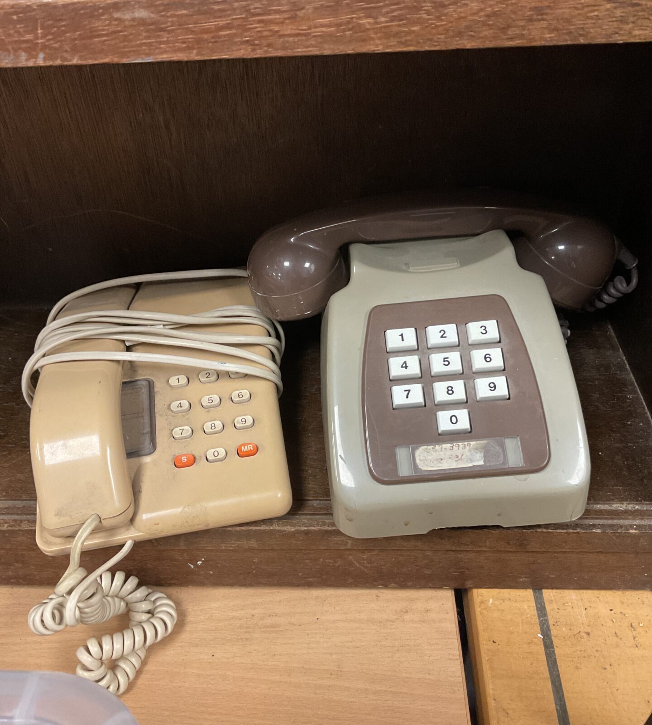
How far are the coiled telephone cord at column 101, row 608 and the brown handset at column 529, row 224 from each other? I need it in metres. Just the number.
0.362
Tell me if the coiled telephone cord at column 101, row 608 is wider than 0.043 m. Write 1 for yes and 0 for no.
1
Before I do anything, I need to know how wide the grey push-button telephone at column 445, row 355 is. I need it in metres. Just the number.
0.206
is the beige push-button telephone at column 147, row 441 thinner than 0.08 m across
Write 1 for yes and 0 for no.
0
